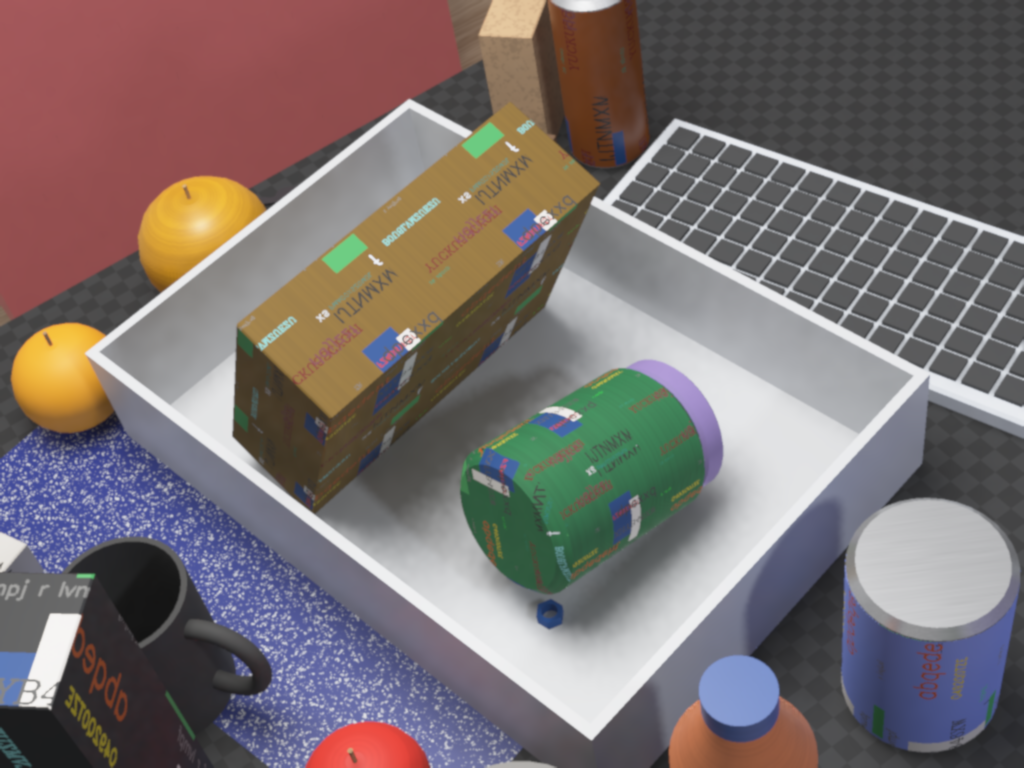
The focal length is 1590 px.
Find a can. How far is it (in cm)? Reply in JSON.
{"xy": [927, 623], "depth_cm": 67.3}
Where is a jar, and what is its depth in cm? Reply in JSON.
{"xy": [590, 474], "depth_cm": 77.0}
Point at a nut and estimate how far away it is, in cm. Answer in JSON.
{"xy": [546, 608], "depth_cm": 82.6}
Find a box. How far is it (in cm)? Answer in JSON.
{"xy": [523, 61], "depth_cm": 100.1}
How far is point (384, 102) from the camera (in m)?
2.182
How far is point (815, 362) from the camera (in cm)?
85.8
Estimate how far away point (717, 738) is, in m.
0.610
